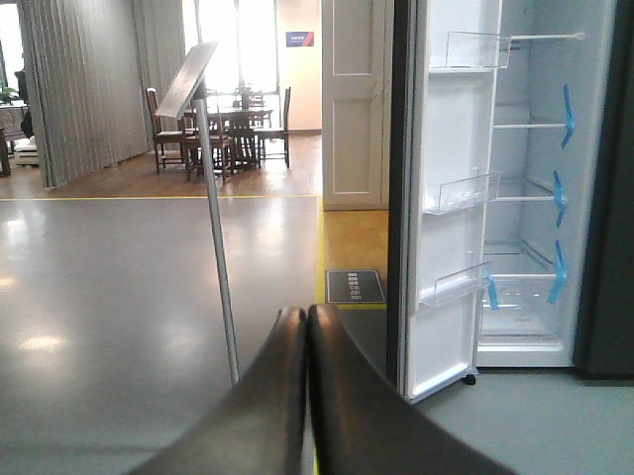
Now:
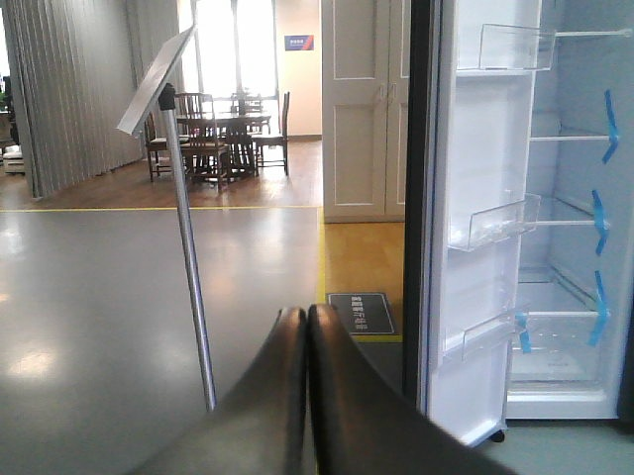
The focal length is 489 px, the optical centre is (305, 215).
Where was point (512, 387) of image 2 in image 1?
[483, 339]
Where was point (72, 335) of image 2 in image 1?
[97, 306]
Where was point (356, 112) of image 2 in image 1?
[353, 106]
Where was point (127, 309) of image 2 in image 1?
[144, 284]
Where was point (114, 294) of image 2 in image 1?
[131, 272]
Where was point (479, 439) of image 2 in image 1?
[453, 378]
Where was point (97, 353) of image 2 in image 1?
[121, 320]
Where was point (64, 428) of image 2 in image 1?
[98, 377]
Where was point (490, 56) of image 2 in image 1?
[456, 57]
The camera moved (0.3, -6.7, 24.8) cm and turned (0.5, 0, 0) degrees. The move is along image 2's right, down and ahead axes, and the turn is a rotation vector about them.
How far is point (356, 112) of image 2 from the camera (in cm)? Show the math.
Match in image 1: (353, 106)
Lens distortion: small
Without the rotation = (353, 106) rotated by (-0.5, 0, 0) degrees = (353, 110)
Shift in x = 353 - 356 = -3 px, too small to triangulate
Depth: about 366.9 cm
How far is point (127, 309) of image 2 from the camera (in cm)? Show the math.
Match in image 1: (144, 284)
Lens distortion: small
Without the rotation = (144, 284) rotated by (-0.5, 0, 0) degrees = (144, 288)
Shift in y = 288 - 309 = -21 px
Pixels from centre = 288 - 215 = 73 px
Depth = (focal length * move down - pixels from centre * move ahead) / shift = (489 * (-6.7) - 73 * 24.8) / (-21) = (-3276.3 - 1810.4) / (-21) = -5086.7 / (-21) = 242.2 cm
